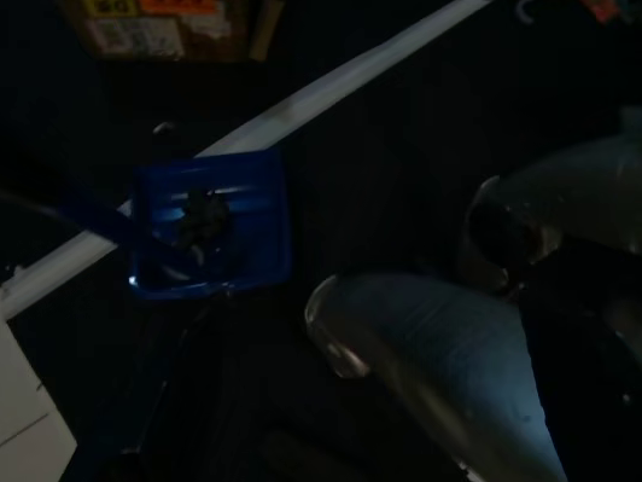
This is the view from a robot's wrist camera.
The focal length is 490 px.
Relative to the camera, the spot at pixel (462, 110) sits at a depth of 36.6 in.
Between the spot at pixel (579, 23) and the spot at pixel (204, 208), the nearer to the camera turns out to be the spot at pixel (204, 208).
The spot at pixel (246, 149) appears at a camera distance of 34.9 in.
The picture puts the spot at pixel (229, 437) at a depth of 31.2 in.
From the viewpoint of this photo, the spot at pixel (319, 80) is 36.3 in away.
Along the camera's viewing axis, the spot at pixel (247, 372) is 32.0 in out.
